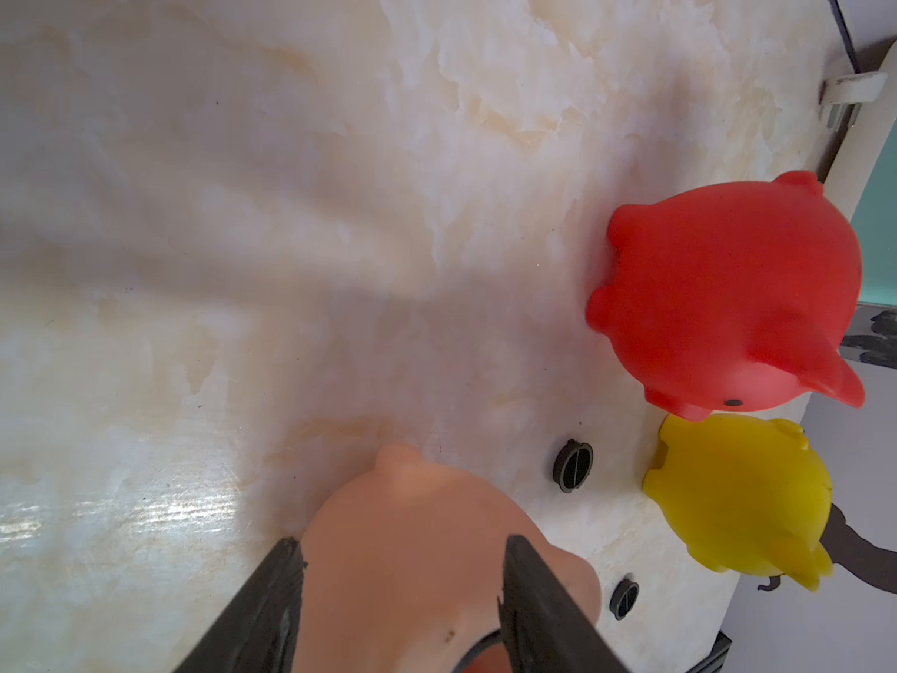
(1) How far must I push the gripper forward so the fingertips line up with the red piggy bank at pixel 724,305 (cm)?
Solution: Roughly 10.7 cm
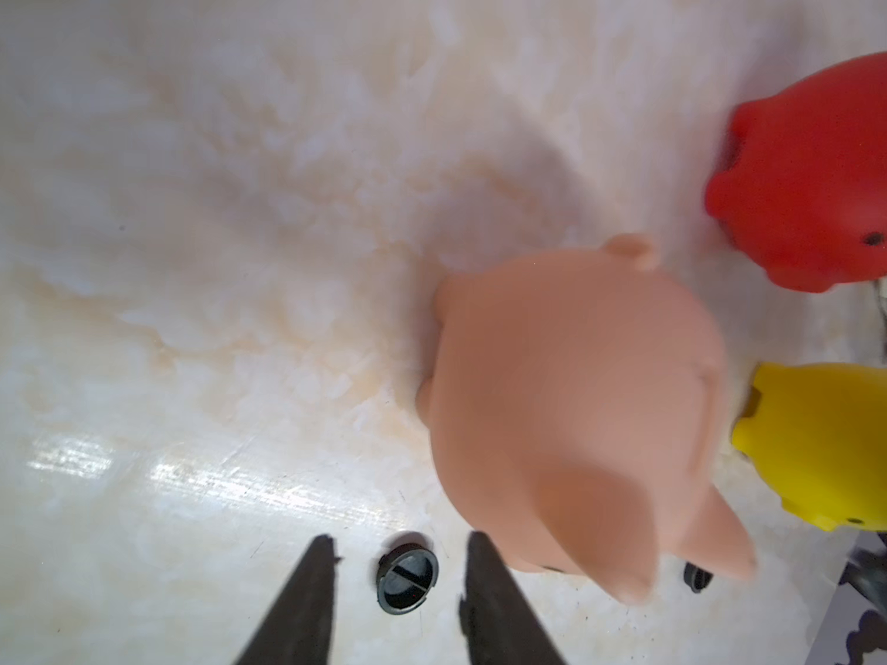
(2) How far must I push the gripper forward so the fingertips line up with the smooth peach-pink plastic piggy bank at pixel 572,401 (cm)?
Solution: Roughly 3.0 cm
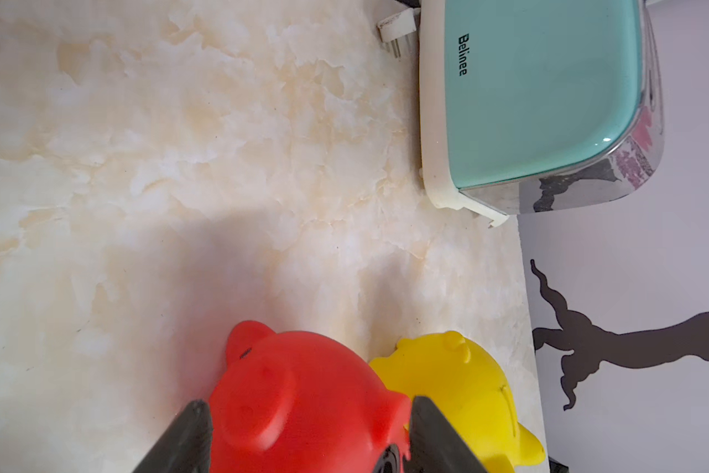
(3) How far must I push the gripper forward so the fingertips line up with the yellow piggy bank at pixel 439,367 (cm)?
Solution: Roughly 14.1 cm
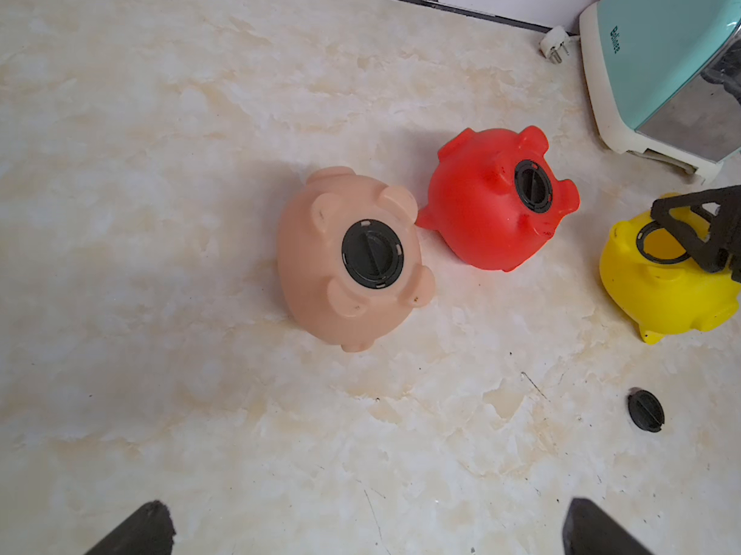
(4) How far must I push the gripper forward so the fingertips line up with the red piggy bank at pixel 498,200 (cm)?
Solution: Roughly 25.4 cm
